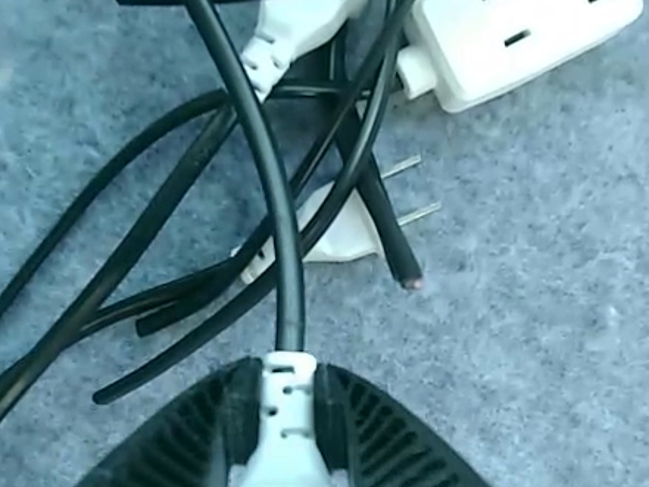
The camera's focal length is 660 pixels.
### Checking: how far is the loose plug at column 342, row 236 from my camera right now? (in mm)
162 mm.

### Checking: how far is the surface at column 15, row 286 from my camera right now? (in mm)
165 mm.

### Measure the straight-line distance from the loose plug at column 342, row 236 to the surface at column 89, row 155. (in mm)
66 mm.

### Depth estimate for the surface at column 646, row 109, please. (in mm)
174 mm.

### please estimate depth for the surface at column 479, row 68
(in mm)
153 mm.

### Give me the depth of the surface at column 518, row 253. (in mm)
174 mm.

### Find the distance between the surface at column 646, row 109 and the surface at column 479, row 68. (in mm)
54 mm.

